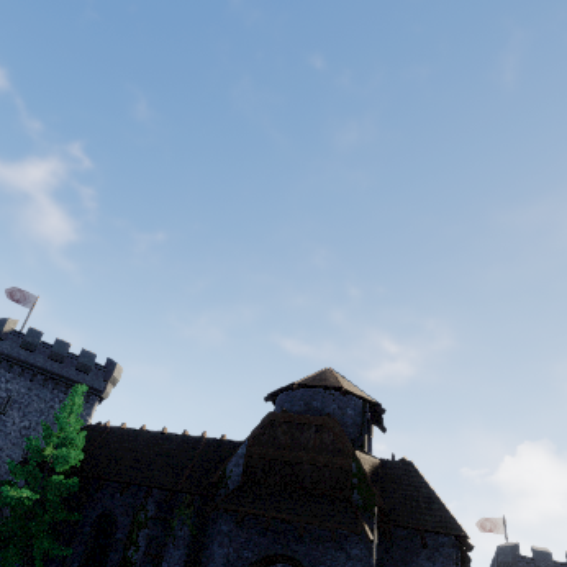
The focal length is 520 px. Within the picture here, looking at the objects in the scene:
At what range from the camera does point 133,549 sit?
81.4ft

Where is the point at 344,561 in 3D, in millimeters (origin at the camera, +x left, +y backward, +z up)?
(-2013, -20699, -9940)

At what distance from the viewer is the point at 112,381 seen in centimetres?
4705

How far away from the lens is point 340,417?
2741 cm

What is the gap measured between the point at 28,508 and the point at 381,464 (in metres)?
16.3

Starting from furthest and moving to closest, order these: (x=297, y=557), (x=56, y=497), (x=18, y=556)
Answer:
(x=56, y=497), (x=18, y=556), (x=297, y=557)

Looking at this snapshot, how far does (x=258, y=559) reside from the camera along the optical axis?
68.9 feet

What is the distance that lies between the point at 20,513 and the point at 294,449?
12.6 metres

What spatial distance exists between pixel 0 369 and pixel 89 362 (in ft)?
23.6

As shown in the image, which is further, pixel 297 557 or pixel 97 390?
pixel 97 390

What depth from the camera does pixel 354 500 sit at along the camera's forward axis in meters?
21.7

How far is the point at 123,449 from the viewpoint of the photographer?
93.9 feet

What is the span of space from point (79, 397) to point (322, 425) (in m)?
12.8

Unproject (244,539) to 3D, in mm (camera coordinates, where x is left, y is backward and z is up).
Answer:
(1695, -21651, -9848)

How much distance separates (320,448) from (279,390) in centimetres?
647

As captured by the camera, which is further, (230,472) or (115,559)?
(115,559)

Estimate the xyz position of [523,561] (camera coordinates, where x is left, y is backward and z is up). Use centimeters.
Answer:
(-1988, -5033, -2330)

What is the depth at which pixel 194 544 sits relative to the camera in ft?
81.3

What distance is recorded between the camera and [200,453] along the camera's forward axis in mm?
28046

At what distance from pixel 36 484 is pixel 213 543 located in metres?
9.79

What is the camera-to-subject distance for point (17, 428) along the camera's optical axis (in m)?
41.8

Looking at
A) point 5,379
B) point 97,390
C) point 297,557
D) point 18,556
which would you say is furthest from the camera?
point 97,390

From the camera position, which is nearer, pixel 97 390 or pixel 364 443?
pixel 364 443
